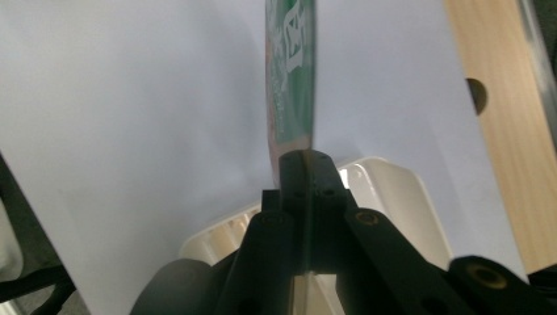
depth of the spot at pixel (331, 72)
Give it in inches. 12.0 in
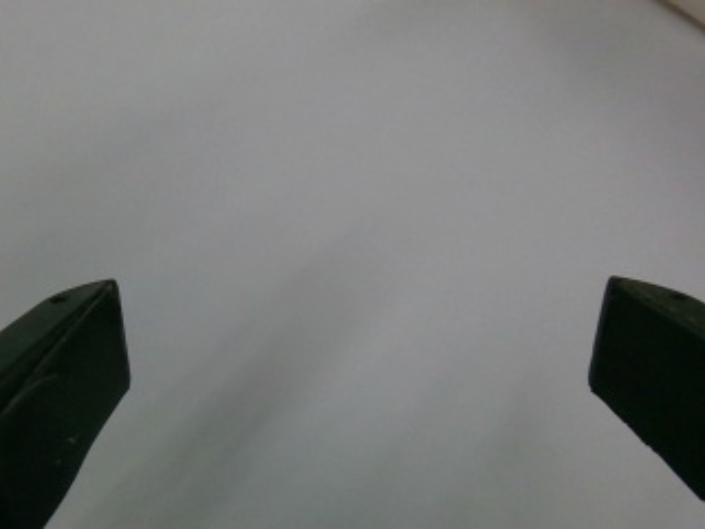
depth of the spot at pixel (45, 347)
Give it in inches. 2.6 in
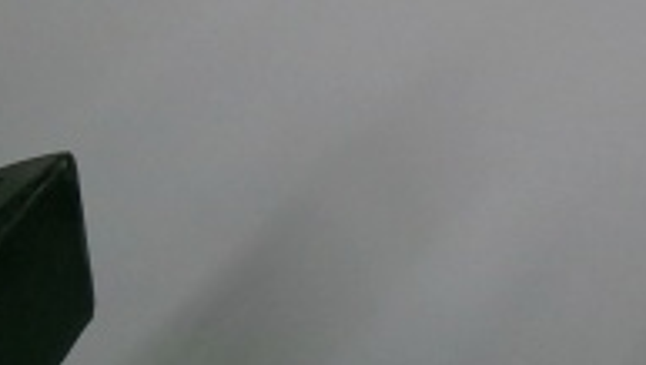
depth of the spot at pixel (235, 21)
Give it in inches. 6.8 in
